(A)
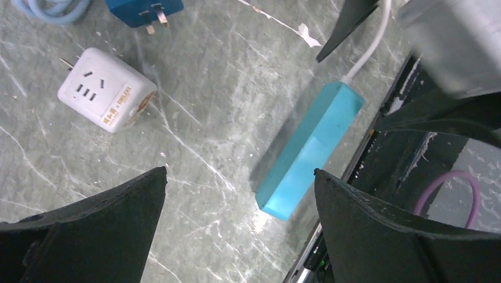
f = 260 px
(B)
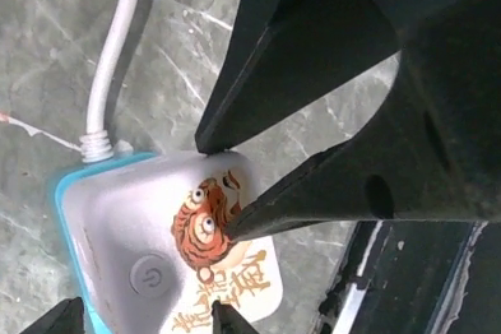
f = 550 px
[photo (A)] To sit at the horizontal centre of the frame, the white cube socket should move right.
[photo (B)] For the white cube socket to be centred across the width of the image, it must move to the right.
